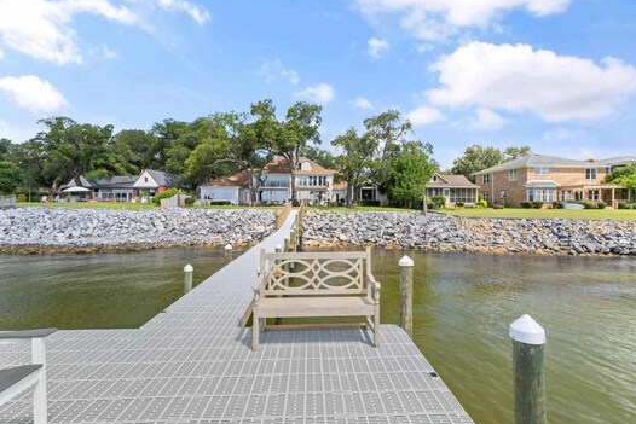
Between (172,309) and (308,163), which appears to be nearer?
(172,309)

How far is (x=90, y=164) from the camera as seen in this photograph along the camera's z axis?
2439 inches

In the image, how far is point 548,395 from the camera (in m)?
5.77

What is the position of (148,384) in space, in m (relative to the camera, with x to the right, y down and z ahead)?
(-1.89, 1.93, 4.29)

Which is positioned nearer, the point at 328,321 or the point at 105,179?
the point at 328,321

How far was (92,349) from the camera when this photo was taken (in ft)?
17.4

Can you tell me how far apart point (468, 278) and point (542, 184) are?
3147 centimetres

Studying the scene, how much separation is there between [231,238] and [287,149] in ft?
53.7

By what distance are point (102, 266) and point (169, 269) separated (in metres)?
3.72

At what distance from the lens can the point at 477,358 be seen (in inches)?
280

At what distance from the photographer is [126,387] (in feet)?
14.0

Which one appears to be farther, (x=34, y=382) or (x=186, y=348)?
(x=186, y=348)

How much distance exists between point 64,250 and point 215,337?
21.9m

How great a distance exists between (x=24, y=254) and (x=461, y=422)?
26018 mm

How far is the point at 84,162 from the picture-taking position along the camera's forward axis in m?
60.7

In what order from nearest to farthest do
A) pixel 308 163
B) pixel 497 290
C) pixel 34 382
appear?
pixel 34 382 < pixel 497 290 < pixel 308 163

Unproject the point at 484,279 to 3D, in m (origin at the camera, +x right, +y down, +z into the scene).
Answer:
(6.63, 2.69, 14.83)

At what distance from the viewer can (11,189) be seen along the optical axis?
4399 cm

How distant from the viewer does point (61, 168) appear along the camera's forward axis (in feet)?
198

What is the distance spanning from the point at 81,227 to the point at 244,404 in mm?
30107

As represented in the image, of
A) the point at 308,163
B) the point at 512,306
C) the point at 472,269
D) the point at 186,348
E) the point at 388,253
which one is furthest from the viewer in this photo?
the point at 308,163

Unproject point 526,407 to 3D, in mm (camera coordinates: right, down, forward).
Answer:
(1486, 1392, 2659)

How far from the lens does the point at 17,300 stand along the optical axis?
472 inches
